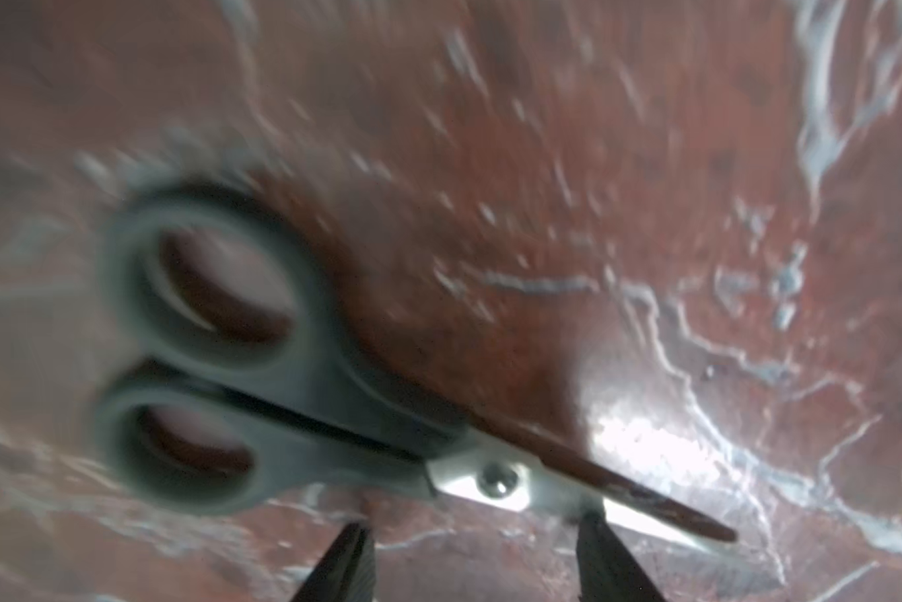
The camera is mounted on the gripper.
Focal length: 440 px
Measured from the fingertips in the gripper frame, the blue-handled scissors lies 3 cm left, 3 cm up and 0 cm back.
